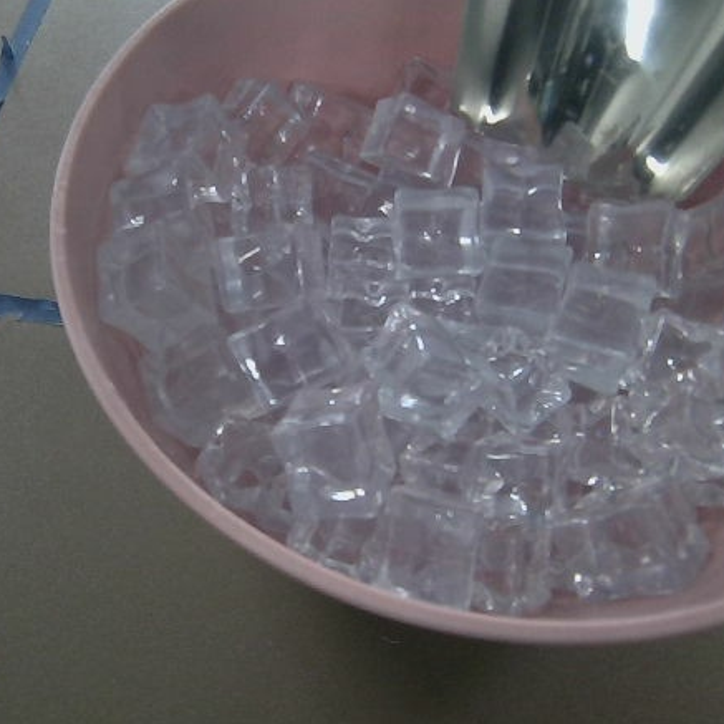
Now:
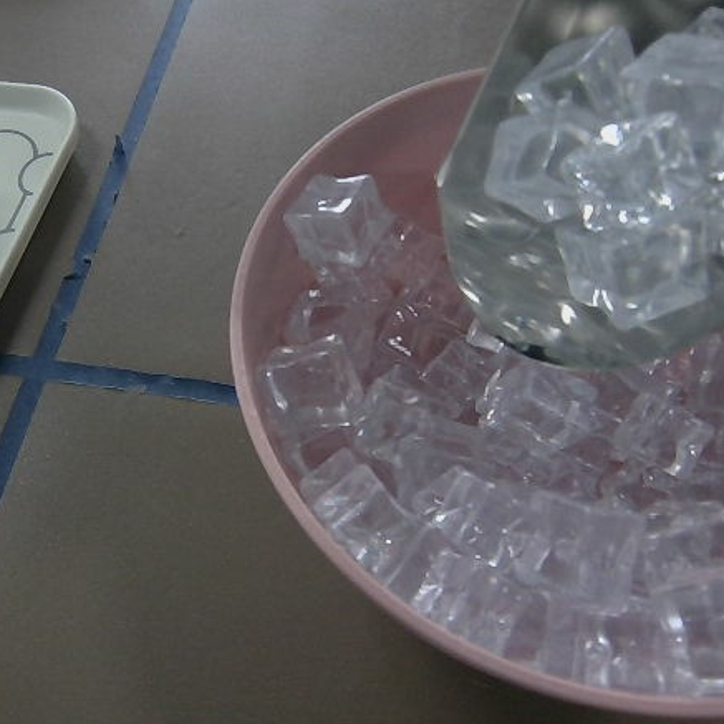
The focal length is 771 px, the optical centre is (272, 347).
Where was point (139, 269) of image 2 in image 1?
[23, 183]
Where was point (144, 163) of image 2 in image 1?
[35, 68]
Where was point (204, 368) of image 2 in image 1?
hidden
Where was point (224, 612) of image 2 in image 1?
[99, 564]
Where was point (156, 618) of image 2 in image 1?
[20, 573]
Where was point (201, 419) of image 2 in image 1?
hidden
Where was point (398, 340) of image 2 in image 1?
moved
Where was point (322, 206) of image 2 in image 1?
moved
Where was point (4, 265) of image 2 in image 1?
out of view
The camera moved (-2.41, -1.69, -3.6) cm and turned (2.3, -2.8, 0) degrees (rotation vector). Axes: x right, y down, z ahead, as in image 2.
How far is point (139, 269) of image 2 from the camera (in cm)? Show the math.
In image 1: (23, 183)
Lens distortion: small
Corrected for the turn = (23, 183) rotated by (-2.3, 2.8, 0) degrees = (66, 217)
Shift in x = 66 - 139 = -73 px
Pixels from centre = 66 - 272 = -206 px
Depth = (focal length * move right - pixels from centre * move ahead) / shift = (771 * (-2.41) - (-206) * (-3.6)) / (-73) = (-1858.11 - 741.6) / (-73) = -2599.71 / (-73) = 35.6 cm
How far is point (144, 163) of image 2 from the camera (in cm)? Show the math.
In image 1: (35, 68)
Lens distortion: small
Corrected for the turn = (35, 68) rotated by (-2.3, 2.8, 0) degrees = (79, 106)
Shift in x = 79 - 144 = -65 px
Pixels from centre = 79 - 272 = -193 px
Depth = (focal length * move right - pixels from centre * move ahead) / shift = (771 * (-2.41) - (-193) * (-3.6)) / (-65) = (-1858.11 - 694.8) / (-65) = -2552.91 / (-65) = 39.3 cm
